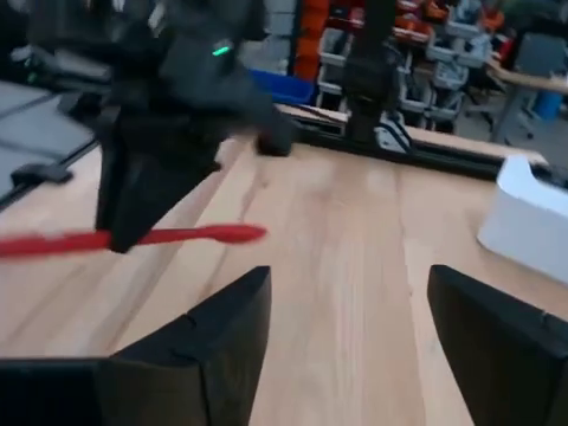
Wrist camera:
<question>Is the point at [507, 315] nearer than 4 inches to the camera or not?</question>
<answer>yes</answer>
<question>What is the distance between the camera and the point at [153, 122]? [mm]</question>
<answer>216</answer>
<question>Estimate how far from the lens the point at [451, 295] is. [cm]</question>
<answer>8.8</answer>
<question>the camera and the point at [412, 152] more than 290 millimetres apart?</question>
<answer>yes</answer>
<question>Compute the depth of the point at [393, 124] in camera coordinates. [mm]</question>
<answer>604</answer>
